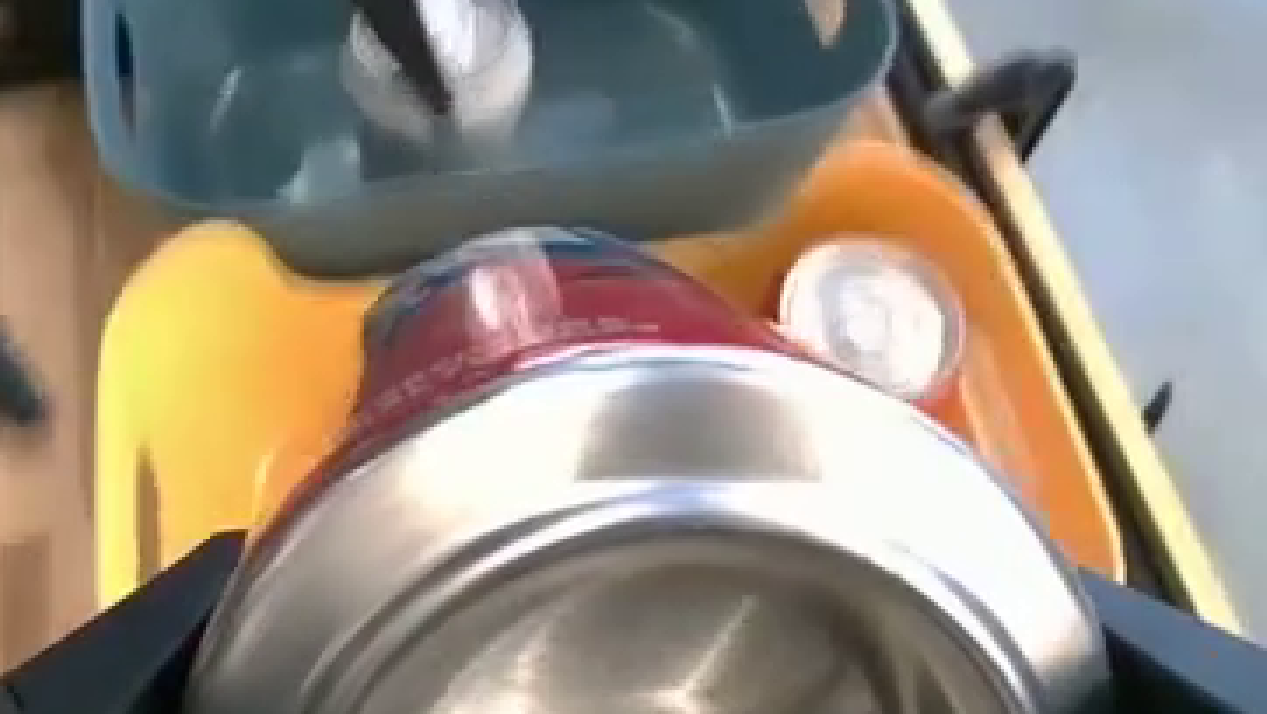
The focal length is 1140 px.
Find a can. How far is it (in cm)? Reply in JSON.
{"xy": [649, 680], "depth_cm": 7.7}
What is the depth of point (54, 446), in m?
0.450
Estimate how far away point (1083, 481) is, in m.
0.322
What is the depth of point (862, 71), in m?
0.400
